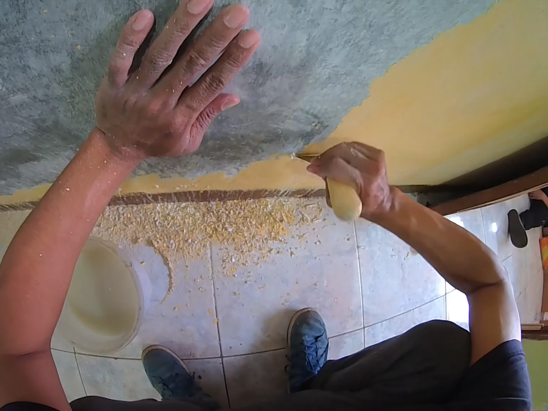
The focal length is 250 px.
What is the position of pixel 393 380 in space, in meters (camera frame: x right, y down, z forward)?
(0.145, 0.208, 0.224)

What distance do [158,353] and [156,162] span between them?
41.9cm

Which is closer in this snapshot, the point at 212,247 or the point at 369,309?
the point at 212,247

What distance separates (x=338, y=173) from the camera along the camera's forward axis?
0.252 metres

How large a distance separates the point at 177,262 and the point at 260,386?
0.380 metres

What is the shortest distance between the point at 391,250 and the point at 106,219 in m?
0.788

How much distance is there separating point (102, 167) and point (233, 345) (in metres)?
0.513

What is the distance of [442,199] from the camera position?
795 millimetres

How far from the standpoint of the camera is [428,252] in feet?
0.959

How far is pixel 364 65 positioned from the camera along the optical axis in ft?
0.593

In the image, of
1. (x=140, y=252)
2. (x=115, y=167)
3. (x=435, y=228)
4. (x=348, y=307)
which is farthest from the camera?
(x=348, y=307)

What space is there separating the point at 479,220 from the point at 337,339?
865 millimetres

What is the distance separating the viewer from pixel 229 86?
0.198 metres

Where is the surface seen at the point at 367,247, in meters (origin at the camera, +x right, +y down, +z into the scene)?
(0.269, 0.120, 0.685)

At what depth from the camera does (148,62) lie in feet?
0.423

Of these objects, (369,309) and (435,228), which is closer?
(435,228)

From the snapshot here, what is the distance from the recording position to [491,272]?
0.240 meters

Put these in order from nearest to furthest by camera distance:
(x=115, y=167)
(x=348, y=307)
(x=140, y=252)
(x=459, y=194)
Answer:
(x=115, y=167)
(x=140, y=252)
(x=348, y=307)
(x=459, y=194)

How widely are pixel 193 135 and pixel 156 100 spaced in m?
0.057

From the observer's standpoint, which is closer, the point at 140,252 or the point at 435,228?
the point at 435,228

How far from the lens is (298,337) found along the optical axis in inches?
20.97

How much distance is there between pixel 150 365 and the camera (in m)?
0.436

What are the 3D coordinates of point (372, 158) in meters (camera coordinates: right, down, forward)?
(0.110, -0.052, 0.263)
